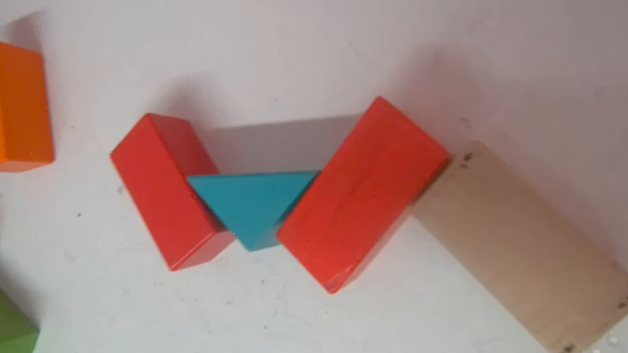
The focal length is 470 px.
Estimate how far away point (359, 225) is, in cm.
16.2
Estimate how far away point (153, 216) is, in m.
0.20
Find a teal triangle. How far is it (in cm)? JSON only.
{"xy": [253, 207], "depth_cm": 18.0}
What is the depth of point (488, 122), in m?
0.17
